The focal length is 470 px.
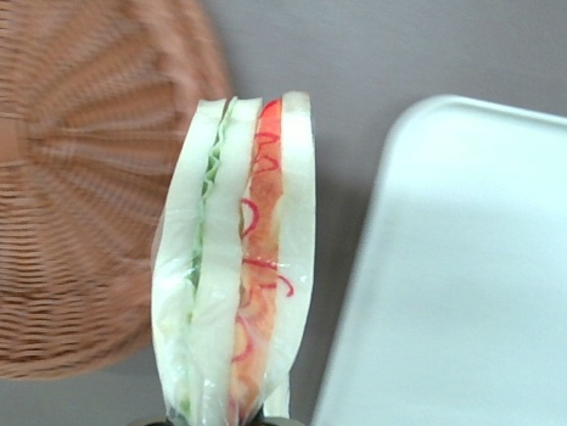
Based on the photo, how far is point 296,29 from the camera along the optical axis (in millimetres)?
280

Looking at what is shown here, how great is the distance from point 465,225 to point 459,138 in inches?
2.13

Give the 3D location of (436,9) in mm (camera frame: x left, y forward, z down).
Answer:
(-84, 274, -113)

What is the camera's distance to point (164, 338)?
5.29 inches

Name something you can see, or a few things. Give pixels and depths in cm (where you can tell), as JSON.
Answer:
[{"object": "tray", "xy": [500, 300], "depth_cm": 30.8}, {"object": "clear-wrapped sandwich", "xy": [235, 268]}, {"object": "basket", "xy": [3, 153], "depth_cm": 29.2}]

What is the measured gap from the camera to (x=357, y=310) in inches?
12.40

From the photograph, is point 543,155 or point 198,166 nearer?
point 198,166

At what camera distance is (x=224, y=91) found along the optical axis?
234 mm

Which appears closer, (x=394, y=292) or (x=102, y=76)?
(x=102, y=76)

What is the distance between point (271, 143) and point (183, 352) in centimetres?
8.3

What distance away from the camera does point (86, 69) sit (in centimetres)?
27.7

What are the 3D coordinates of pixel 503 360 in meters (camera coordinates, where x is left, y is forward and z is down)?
(-0.147, 0.317, 0.100)

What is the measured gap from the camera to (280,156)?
0.17m

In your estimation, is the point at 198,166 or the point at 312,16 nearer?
the point at 198,166

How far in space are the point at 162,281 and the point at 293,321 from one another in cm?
4.2

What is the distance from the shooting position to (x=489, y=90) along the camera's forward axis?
0.924ft

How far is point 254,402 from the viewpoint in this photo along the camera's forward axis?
12.7 cm

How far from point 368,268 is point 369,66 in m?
0.12
